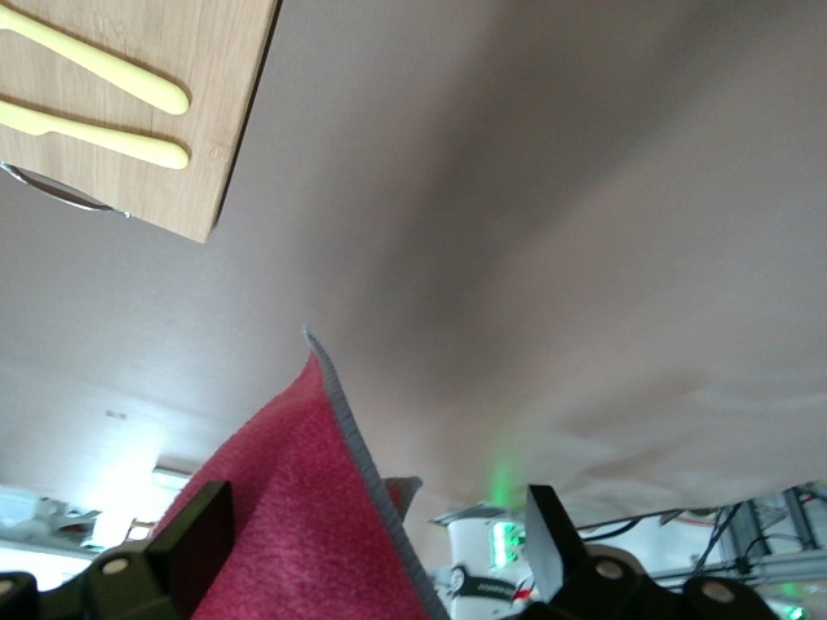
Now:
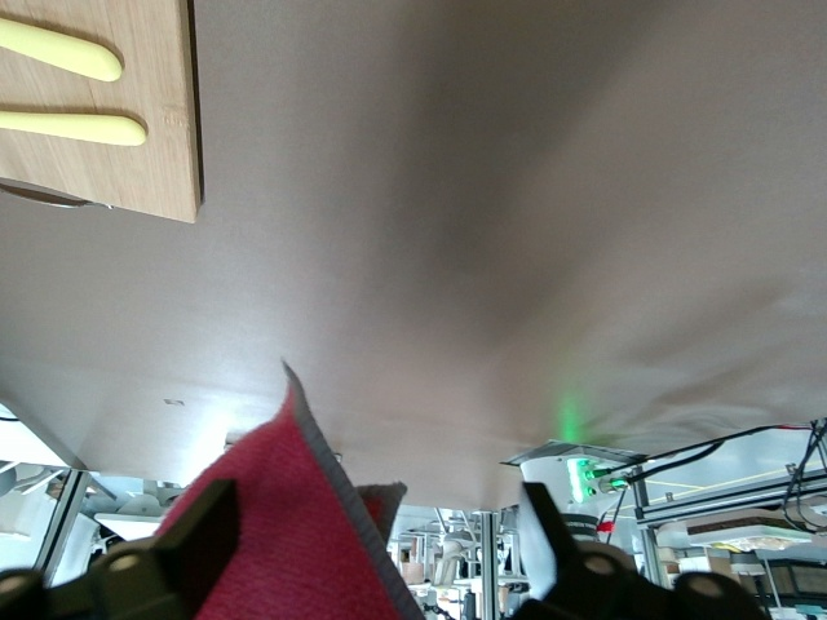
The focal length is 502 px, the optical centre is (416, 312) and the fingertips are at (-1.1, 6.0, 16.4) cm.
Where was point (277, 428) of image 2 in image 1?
[303, 398]
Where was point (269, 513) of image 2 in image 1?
[291, 487]
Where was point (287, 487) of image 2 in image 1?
[311, 461]
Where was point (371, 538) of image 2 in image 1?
[393, 521]
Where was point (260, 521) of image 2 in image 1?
[281, 495]
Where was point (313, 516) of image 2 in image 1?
[337, 494]
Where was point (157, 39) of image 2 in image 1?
[226, 90]
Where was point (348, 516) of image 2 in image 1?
[372, 498]
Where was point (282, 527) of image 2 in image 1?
[305, 503]
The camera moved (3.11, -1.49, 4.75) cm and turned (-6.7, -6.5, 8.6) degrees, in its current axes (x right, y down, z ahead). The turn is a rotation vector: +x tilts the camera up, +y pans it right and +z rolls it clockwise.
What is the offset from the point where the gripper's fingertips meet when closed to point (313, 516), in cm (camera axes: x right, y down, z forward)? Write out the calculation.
Match in image 1: (337, 494)
Lens distortion: small
Corrected for the turn = (337, 494) rotated by (6.7, 6.5, -8.6) degrees = (419, 434)
Parallax in x = 419 - 313 = 106 px
Pixels from centre = 419 - 416 = 3 px
Depth = (focal length * move right - pixels from centre * move ahead) / parallax = (502 * 3.11 - 3 * 4.75) / 106 = (1561.22 - 14.25) / 106 = 1546.97 / 106 = 14.6 cm
Right of the camera = (x - centre x) * depth / focal length = (313 - 416) * 14.6 / 502 = -3.0 cm
Down from the camera = (y - centre y) * depth / focal length = (516 - 312) * 14.6 / 502 = 5.9 cm
Offset = (right, down, depth) - fingertips = (-3.0, 5.9, 14.6) - (-1.1, 6.0, 16.4) = (-1.9, -0.1, -1.8) cm
If I closed now, would that point be between the fingertips? yes
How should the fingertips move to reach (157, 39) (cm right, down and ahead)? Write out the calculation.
Match in image 1: (226, 90)
Lens distortion: small
Corrected for the turn = (226, 90) rotated by (6.7, 6.5, -8.6) degrees = (244, 55)
Parallax in x = 244 - 157 = 87 px
Pixels from centre = 244 - 416 = -172 px
Depth = (focal length * move right - pixels from centre * move ahead) / parallax = (502 * 3.11 - (-172) * 4.75) / 87 = (1561.22 - (-817)) / 87 = 2378.22 / 87 = 27.3 cm
Right of the camera ≈ -14.3 cm
Down from the camera ≈ -15.0 cm
Offset = (right, down, depth) - fingertips = (-14.3, -15.0, 27.3) - (-1.1, 6.0, 16.4) = (-13.2, -21.0, 10.9) cm
If I closed now, would that point be between the fingertips? no
